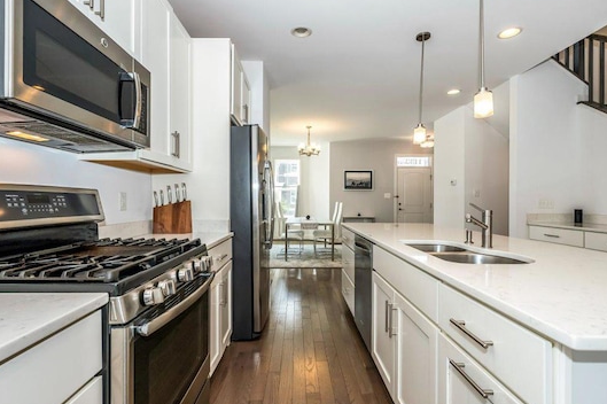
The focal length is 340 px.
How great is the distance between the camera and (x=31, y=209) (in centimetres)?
131

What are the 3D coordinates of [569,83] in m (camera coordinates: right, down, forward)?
(2.96, -1.32, 3.79)

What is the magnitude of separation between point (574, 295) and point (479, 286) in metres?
0.22

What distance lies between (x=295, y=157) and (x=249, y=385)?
7219 millimetres

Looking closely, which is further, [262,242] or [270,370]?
[262,242]

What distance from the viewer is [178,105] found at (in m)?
2.19

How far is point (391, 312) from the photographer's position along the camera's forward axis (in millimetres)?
1748

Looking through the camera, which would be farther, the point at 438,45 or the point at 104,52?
the point at 438,45

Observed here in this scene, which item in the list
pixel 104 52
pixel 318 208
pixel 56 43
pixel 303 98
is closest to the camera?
pixel 56 43

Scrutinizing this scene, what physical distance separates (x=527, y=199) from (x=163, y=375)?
4035 millimetres

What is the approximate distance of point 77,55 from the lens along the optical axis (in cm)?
114

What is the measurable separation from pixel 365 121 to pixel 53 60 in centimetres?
562

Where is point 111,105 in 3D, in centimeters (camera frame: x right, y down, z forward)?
(-76, -39, 134)

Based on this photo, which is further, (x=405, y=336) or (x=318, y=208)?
(x=318, y=208)

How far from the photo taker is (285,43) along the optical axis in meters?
3.02

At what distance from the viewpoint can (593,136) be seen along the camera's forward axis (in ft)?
12.0

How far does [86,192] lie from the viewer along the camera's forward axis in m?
1.66

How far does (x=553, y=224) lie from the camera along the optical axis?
3.74 meters

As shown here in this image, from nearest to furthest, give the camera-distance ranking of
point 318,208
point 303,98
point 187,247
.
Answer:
point 187,247 → point 303,98 → point 318,208

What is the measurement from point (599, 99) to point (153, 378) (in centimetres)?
471

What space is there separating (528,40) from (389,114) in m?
2.72

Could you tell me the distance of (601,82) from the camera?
357 cm

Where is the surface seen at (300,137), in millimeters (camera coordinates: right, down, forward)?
(-84, -1481, 7736)
